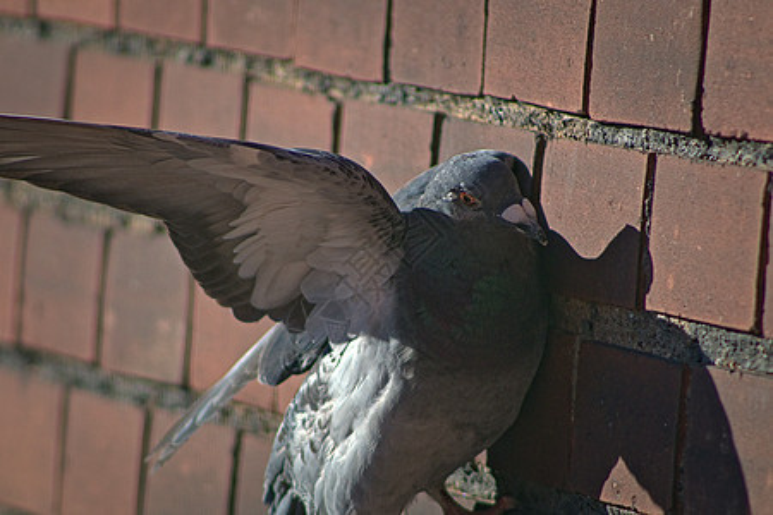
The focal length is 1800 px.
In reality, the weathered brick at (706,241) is 65 millimetres wide.
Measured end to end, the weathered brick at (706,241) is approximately 95 millimetres.
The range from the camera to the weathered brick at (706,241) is 1081 millimetres.
